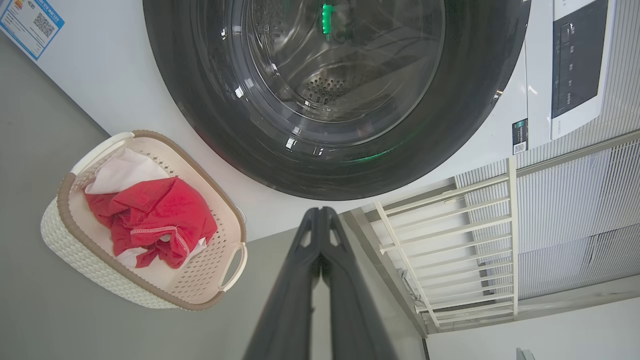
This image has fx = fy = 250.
**Question:** Find the depth of pixel (581, 92). Measure in inches. Digits only.
**Answer:** 14.0

**Question:** Find the depth of pixel (142, 329). Measure in inches. Digits only.
**Answer:** 16.5

**Question:** Find the depth of the white railing near (450, 239). Measure in inches. Digits only.
**Answer:** 70.1

**Question:** Find the depth of pixel (222, 167). Measure in inches. Digits only.
**Answer:** 17.7

**Question:** Find the depth of pixel (382, 148). Measure in inches. Digits only.
**Answer:** 15.5

